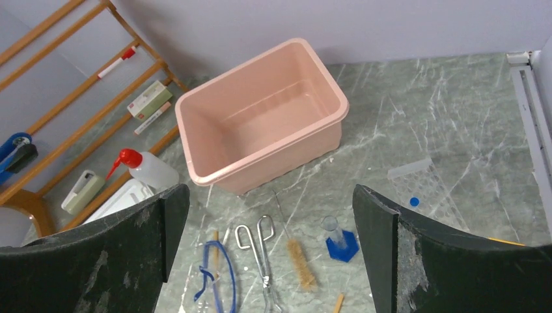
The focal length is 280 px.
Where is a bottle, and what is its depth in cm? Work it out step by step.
Position in the image: (150, 169)
Opposite edges: (142, 182), (148, 152)
Size in the image = sqrt((148 - 142)^2 + (182 - 152)^2) = 31 px
True size: about 6.4 cm
Distance = focal length * true size / size in the image = 280 * 6.4 / 31 = 57.8 cm
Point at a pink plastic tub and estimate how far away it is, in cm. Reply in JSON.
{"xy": [259, 117], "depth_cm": 66.8}
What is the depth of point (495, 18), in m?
0.52
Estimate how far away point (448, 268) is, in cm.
6.6
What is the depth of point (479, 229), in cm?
45.0
